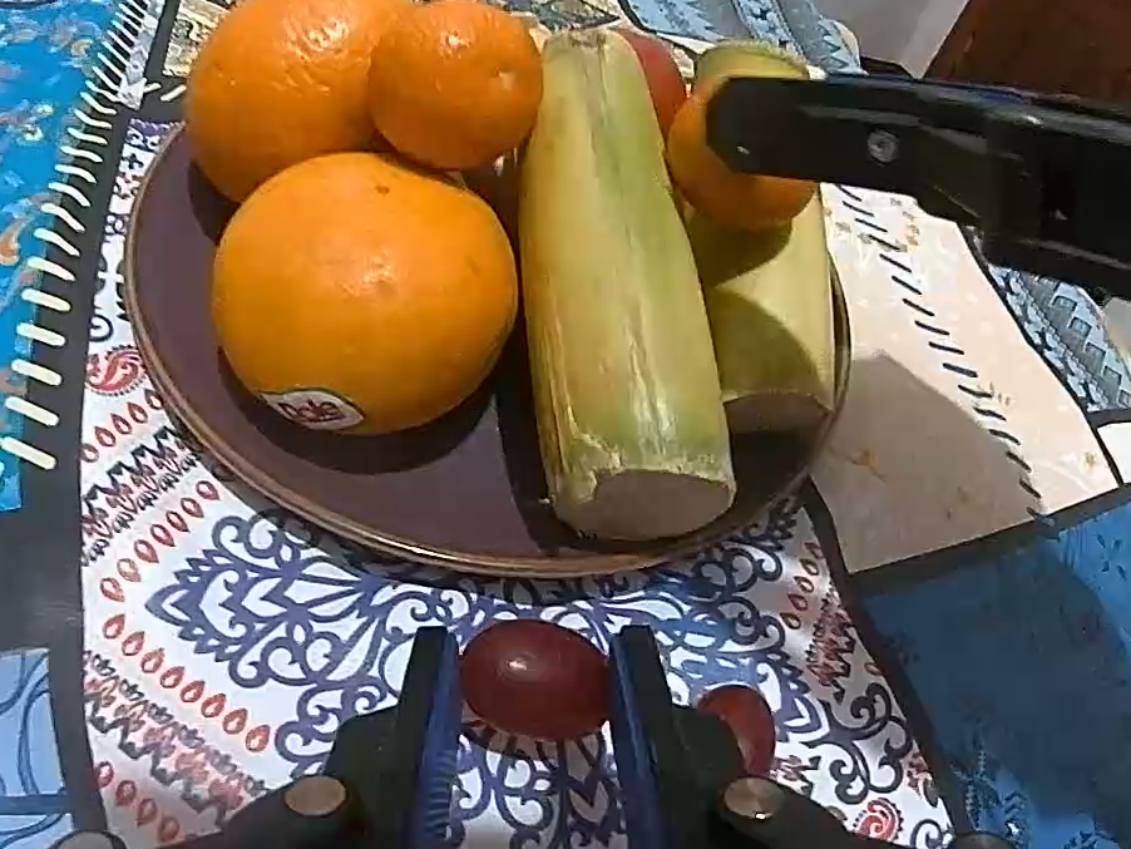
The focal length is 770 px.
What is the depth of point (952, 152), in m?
0.080
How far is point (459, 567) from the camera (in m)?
0.141
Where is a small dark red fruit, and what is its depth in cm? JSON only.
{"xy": [533, 679], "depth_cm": 12.3}
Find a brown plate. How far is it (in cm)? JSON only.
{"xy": [449, 492], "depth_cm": 15.7}
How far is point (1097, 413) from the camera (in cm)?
25.9
